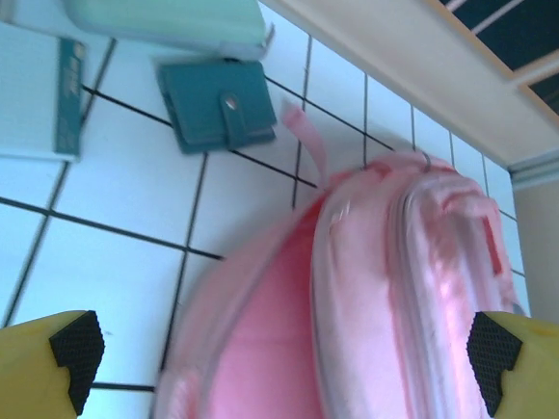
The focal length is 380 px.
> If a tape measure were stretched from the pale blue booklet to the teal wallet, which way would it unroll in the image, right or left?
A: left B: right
B
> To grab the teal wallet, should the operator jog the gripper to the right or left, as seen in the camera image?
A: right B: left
B
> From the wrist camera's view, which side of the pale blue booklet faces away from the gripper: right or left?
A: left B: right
A
